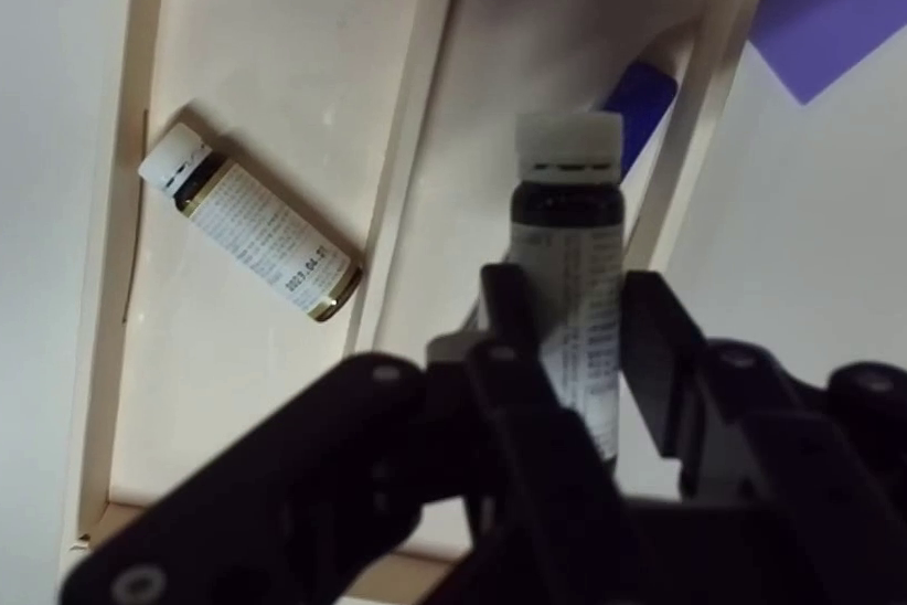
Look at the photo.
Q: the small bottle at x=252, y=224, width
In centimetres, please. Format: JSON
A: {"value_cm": 2}
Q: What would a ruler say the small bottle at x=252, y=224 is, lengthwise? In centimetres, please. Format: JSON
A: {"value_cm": 8}
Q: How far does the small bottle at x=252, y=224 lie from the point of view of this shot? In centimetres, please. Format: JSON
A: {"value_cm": 26}
